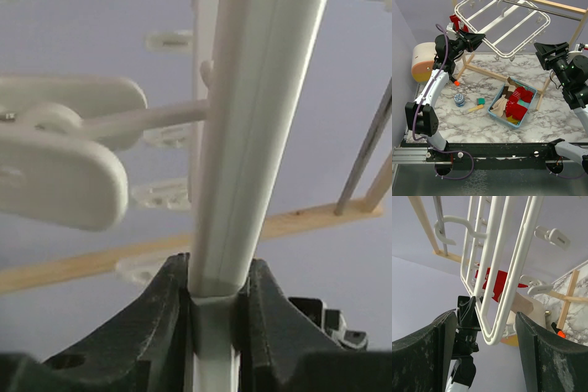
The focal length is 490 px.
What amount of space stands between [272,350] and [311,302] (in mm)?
444

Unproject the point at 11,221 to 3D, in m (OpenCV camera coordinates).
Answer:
(-0.308, 0.044, 0.845)

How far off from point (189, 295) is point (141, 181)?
0.718 meters

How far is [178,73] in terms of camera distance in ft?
2.623

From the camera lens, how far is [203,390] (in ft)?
0.416

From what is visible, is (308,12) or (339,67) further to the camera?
(339,67)

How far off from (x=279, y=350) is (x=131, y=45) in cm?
78.5

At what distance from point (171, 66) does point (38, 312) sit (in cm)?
47.5

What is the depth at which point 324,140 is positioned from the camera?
2.591 ft

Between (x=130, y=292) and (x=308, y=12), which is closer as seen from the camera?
(x=308, y=12)

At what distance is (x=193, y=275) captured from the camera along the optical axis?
10.7cm

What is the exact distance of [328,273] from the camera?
0.807m

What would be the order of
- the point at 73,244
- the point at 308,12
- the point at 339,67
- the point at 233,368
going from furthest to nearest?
the point at 73,244, the point at 339,67, the point at 233,368, the point at 308,12

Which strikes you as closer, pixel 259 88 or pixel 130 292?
pixel 259 88

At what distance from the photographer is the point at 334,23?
2.532ft

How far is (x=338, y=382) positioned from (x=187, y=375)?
0.086 metres

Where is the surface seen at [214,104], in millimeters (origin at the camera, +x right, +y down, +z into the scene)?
(3, -15, 78)

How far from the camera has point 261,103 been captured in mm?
75

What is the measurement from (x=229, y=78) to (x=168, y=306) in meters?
0.049

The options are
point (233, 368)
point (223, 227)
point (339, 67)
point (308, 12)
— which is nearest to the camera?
point (308, 12)

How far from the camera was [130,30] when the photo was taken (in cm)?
80.1

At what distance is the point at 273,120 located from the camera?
77 mm

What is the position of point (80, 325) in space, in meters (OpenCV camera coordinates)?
(-0.197, 0.225, 0.855)
